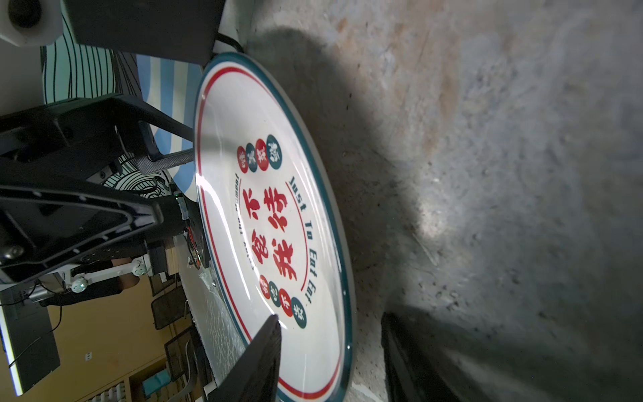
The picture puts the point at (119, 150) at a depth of 20.8cm.
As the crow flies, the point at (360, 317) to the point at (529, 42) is 10.7cm.
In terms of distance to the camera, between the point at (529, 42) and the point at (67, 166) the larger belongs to the point at (67, 166).
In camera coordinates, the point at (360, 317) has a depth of 10.7cm.
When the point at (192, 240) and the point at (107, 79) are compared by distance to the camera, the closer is the point at (192, 240).
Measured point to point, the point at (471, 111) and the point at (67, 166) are 25.1cm apart.
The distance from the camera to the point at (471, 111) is 6.2cm.
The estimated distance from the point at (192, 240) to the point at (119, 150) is 18.2cm.
